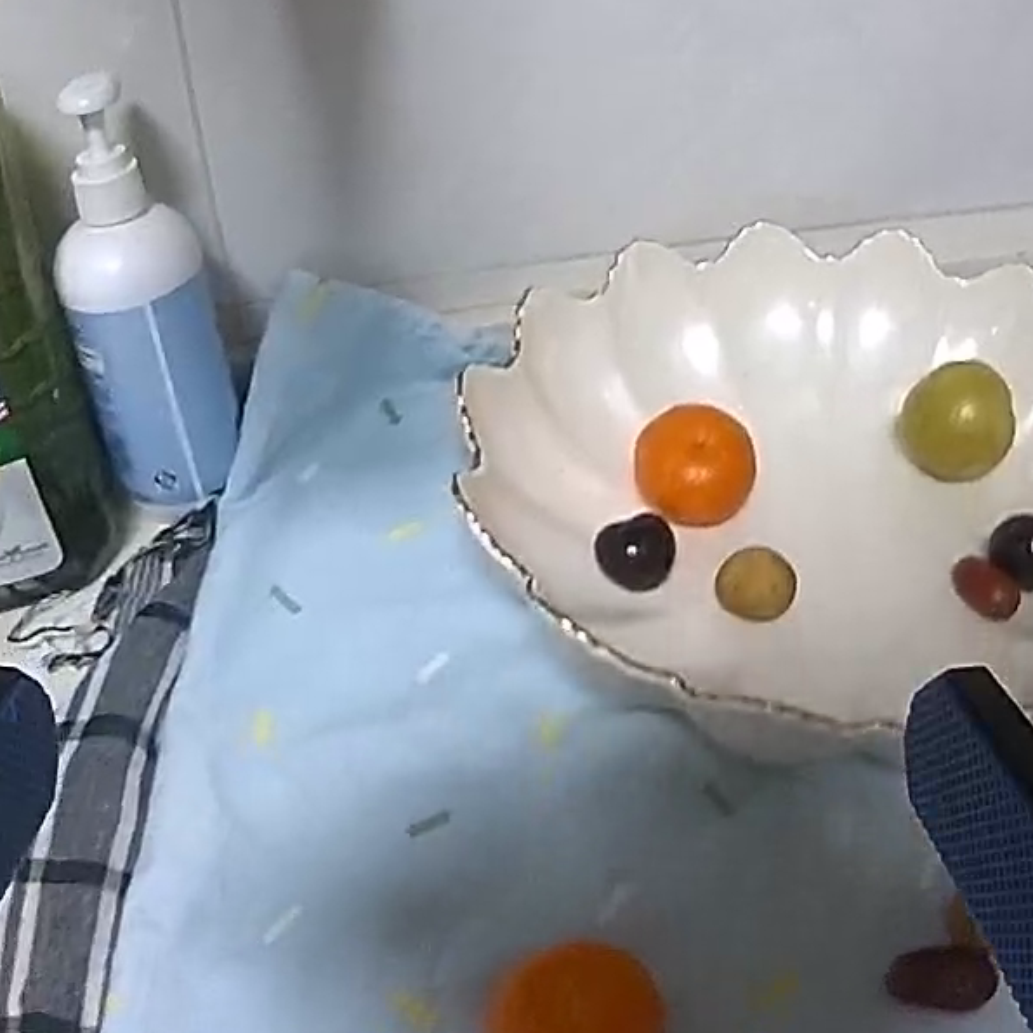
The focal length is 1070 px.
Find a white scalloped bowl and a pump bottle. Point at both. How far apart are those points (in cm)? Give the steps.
White scalloped bowl: at (842, 308), depth: about 46.5 cm
Pump bottle: at (143, 308), depth: about 38.2 cm
Difference across the image: about 28.9 cm
Depth difference = 46.5 - 38.2 = 8.3 cm
Distance = sqrt(difference across the image^2 + depth difference^2) = sqrt(28.9^2 + 8.3^2) = 30.1 cm
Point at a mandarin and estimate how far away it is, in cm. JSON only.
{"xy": [577, 1023], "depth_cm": 22.3}
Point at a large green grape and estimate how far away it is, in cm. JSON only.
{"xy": [959, 421], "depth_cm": 39.1}
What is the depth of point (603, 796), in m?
0.31
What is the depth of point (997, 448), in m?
0.39
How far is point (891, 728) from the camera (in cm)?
25.6
